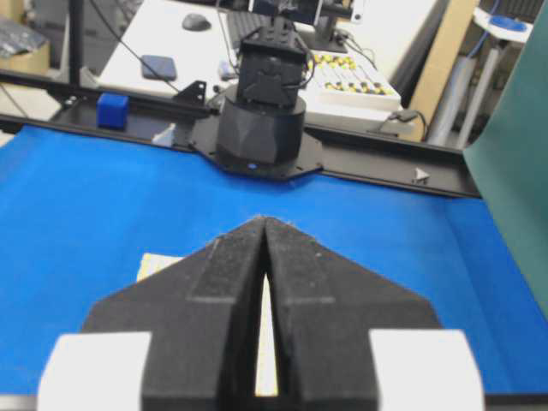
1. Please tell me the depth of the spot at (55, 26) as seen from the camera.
Roughly 2563 mm
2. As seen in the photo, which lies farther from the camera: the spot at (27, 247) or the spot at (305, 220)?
The spot at (305, 220)
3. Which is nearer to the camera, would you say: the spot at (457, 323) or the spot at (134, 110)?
The spot at (457, 323)
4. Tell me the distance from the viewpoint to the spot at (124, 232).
Roughly 577 mm
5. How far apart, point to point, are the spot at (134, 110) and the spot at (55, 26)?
Roughly 2035 mm
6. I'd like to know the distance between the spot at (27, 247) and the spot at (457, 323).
Roughly 425 mm
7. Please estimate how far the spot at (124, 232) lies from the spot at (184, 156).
Roughly 190 mm
